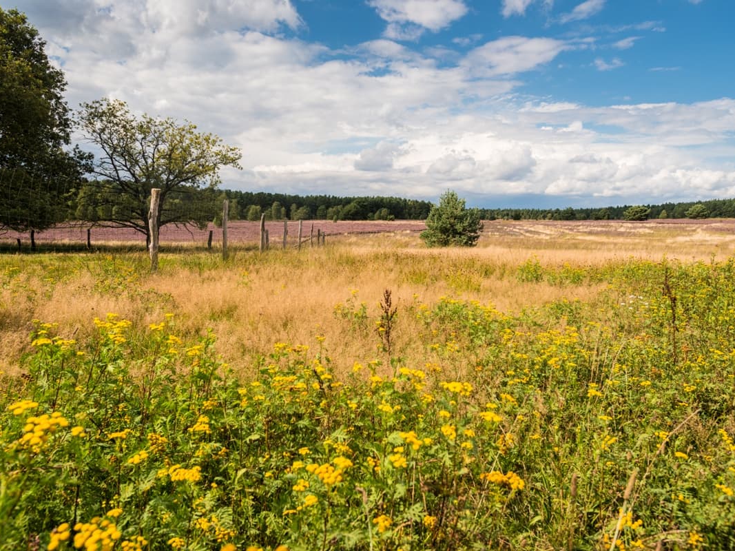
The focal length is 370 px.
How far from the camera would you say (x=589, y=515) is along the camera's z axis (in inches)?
98.0

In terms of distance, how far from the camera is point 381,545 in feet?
6.31

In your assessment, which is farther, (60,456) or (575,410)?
(575,410)

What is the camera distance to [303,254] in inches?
579

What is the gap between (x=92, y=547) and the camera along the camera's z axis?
1.30m

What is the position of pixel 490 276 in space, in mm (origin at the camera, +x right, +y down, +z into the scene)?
(4083, 32, 12044)

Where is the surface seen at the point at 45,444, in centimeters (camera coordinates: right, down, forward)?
(-154, 81, 180)

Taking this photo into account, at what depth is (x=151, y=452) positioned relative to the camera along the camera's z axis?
2494 millimetres

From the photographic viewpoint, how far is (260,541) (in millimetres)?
2197

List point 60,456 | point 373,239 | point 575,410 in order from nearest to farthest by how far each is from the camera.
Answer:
1. point 60,456
2. point 575,410
3. point 373,239

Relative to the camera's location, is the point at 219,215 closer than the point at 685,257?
No

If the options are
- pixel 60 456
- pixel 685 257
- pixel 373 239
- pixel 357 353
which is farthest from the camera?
pixel 373 239

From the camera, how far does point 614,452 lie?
2758 mm

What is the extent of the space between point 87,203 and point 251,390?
2499cm

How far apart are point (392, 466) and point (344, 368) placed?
2.65m

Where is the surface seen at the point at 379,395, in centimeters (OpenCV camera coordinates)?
(10, 98, 298)

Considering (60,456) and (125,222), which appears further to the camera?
(125,222)

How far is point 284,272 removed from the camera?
11216 mm

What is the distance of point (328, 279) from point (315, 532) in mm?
8803

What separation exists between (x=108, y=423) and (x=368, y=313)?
4.85 metres

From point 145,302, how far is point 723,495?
8.18 metres

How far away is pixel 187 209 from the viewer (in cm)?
2545

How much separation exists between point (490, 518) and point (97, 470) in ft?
8.42
